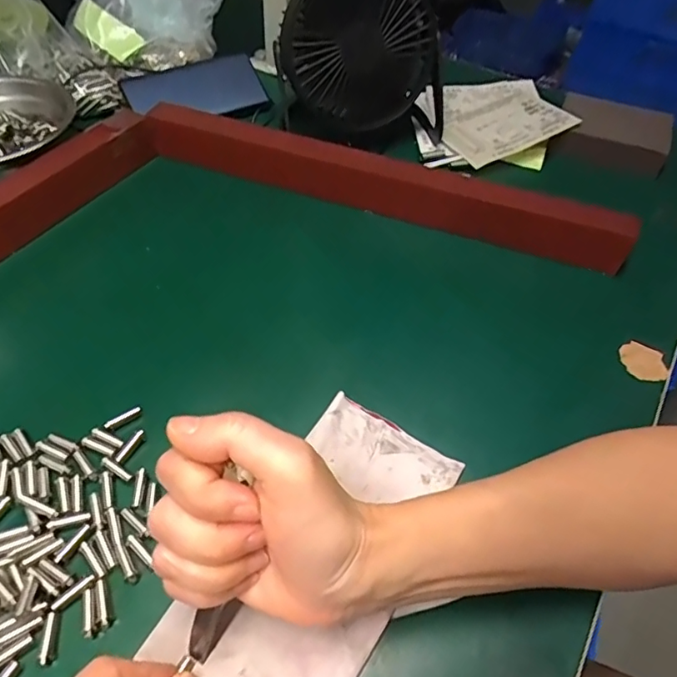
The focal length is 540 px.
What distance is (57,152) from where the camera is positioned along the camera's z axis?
428mm

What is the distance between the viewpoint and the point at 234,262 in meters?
0.520

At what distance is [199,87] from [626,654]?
0.640 meters

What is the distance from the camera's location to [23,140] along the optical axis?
16.84 inches

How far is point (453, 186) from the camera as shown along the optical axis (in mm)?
402

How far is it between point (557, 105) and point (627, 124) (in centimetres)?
6.5

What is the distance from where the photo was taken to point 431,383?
54.0 cm

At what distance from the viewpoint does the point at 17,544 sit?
26.7 centimetres

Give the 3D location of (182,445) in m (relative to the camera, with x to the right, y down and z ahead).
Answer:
(-0.057, 0.039, 0.196)

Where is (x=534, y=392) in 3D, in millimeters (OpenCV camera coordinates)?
(183, 50, 500)

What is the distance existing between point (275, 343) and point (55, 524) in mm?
305

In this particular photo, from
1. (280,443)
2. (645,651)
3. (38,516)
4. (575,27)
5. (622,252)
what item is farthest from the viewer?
(575,27)

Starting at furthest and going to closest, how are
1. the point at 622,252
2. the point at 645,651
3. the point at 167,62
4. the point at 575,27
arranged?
the point at 575,27
the point at 167,62
the point at 645,651
the point at 622,252

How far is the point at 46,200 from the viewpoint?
41.2cm

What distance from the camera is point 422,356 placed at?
0.526 meters

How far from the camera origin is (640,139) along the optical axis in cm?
49.5

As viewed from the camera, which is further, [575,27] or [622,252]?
[575,27]

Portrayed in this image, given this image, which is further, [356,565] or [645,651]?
[645,651]

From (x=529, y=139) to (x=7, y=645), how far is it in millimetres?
508

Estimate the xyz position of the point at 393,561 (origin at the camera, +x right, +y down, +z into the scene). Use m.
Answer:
(0.021, 0.086, 0.207)

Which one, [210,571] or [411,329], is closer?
[210,571]

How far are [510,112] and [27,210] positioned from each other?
42.8cm

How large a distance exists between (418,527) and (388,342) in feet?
1.047
